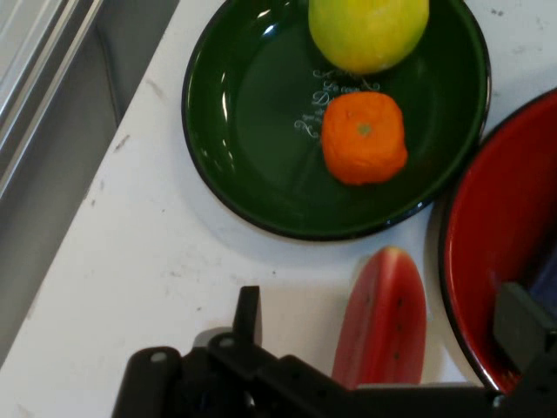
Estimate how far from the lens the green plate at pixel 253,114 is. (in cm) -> About 42.3 centimetres.
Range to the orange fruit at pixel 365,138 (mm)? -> About 349 millimetres.
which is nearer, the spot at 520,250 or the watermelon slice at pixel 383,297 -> The watermelon slice at pixel 383,297.
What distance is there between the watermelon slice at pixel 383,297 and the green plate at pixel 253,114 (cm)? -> About 19.9 centimetres.
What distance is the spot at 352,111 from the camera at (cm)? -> About 35.6 centimetres.
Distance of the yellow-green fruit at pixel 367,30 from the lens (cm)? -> About 34.6 centimetres.
